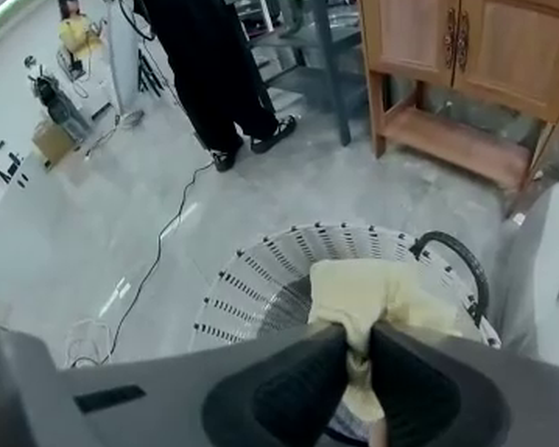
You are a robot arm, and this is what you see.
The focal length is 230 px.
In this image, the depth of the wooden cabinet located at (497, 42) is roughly 26 centimeters.
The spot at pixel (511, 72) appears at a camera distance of 28 centimeters.
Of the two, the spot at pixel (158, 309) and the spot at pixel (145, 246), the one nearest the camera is the spot at pixel (158, 309).
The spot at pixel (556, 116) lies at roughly 24 centimeters from the camera.
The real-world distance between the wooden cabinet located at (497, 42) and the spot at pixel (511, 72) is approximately 7 centimeters.
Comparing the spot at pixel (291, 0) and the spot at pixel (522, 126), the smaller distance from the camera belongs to the spot at pixel (522, 126).
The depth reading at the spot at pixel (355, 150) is 100 centimeters.
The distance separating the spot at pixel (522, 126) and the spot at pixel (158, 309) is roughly 164 centimeters.
